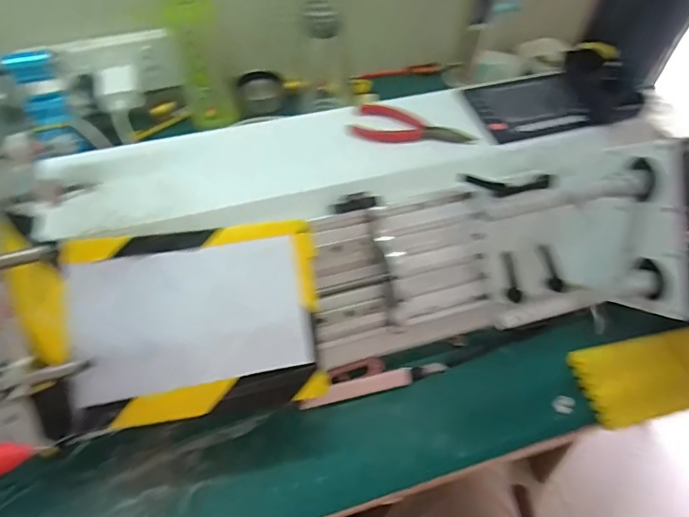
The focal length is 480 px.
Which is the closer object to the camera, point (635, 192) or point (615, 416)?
point (635, 192)

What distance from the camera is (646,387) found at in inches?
17.70

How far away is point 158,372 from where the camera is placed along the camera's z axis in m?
0.373

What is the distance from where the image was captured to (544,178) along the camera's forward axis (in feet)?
1.424

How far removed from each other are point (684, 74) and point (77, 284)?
2.647 m

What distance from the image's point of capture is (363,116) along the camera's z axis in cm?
49.6

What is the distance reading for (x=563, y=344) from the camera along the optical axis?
18.64 inches

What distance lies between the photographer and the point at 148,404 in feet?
1.216

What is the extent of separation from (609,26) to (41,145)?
3.102 ft

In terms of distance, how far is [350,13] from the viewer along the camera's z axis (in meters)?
0.702

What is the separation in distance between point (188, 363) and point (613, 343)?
1.361ft

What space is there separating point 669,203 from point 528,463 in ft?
3.158

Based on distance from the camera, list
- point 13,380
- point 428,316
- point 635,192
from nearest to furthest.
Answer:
point 13,380 < point 635,192 < point 428,316

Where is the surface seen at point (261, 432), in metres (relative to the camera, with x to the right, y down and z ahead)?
(-0.076, 0.159, 0.438)

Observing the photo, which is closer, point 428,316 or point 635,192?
point 635,192

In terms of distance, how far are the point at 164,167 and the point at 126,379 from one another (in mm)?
190

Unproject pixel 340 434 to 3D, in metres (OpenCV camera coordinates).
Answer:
(-0.003, 0.161, 0.434)

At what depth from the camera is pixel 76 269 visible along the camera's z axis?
1.203 feet

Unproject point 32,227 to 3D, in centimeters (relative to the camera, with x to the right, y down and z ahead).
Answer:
(-23.1, -2.3, 35.7)

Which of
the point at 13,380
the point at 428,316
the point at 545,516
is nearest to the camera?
the point at 13,380

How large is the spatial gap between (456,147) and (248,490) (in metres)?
0.367

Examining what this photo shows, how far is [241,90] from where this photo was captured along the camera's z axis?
69.9cm

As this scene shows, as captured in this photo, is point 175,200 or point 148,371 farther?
point 175,200
